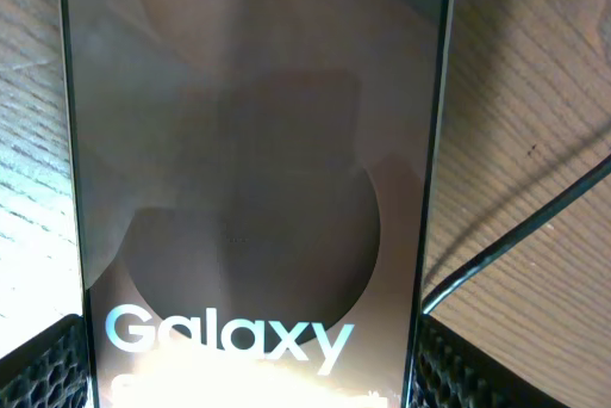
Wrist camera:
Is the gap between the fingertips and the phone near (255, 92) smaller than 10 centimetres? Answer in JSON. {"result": true}
